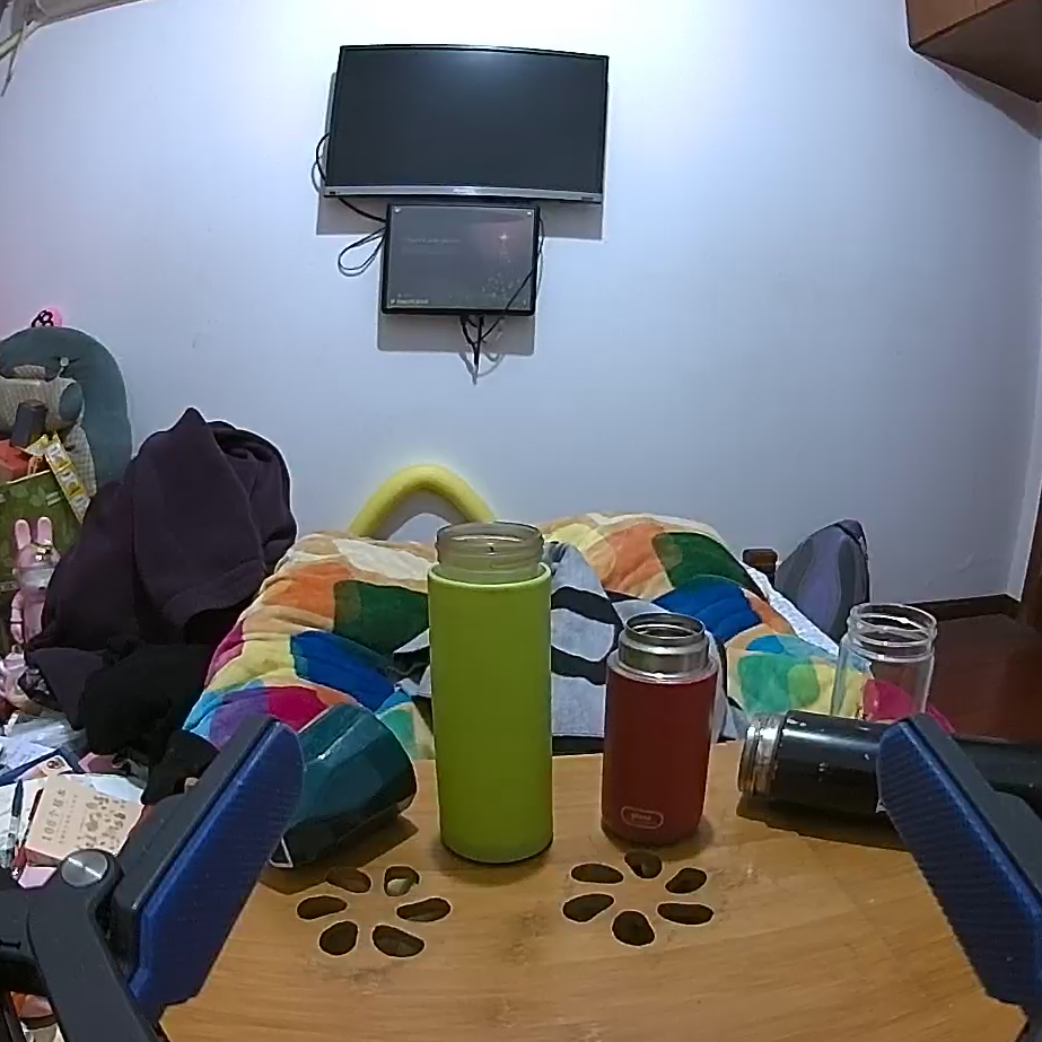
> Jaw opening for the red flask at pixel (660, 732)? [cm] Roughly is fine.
6 centimeters or so.
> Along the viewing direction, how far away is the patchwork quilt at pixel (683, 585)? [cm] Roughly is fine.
105 centimeters or so.
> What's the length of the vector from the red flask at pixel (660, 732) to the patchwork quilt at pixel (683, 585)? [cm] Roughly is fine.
About 70 centimeters apart.
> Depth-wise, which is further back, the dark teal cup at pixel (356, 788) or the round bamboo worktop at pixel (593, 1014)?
It would be the dark teal cup.
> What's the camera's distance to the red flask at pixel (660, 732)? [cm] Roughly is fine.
35 centimeters.
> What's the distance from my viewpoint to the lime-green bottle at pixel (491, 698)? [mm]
Approximately 331 millimeters.
